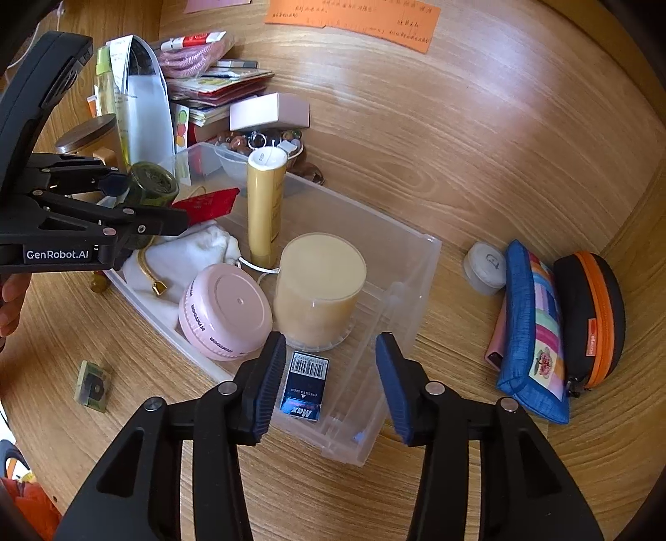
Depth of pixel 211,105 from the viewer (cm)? Estimated at 21.6 cm.
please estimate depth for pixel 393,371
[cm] Approximately 8.9 cm.
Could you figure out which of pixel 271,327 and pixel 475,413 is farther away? That would be pixel 271,327.
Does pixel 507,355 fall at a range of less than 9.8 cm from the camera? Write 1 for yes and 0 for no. 0
